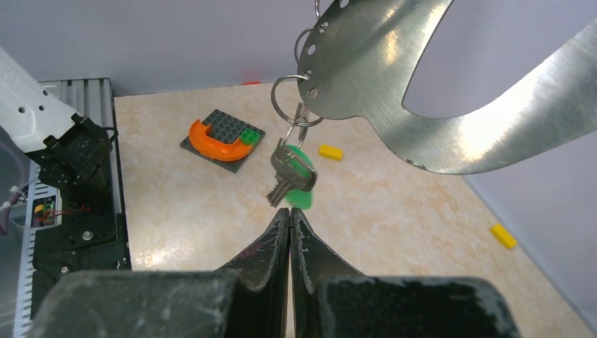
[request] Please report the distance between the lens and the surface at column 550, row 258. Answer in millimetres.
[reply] 602 mm from the camera.
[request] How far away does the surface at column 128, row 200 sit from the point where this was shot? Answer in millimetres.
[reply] It's about 515 mm away.
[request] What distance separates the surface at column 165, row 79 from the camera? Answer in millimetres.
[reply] It's about 734 mm away.
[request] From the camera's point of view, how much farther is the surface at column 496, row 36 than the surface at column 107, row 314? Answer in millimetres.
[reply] It's 589 mm farther away.
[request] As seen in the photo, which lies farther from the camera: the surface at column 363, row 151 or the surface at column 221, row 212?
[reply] The surface at column 363, row 151 is the farther one.
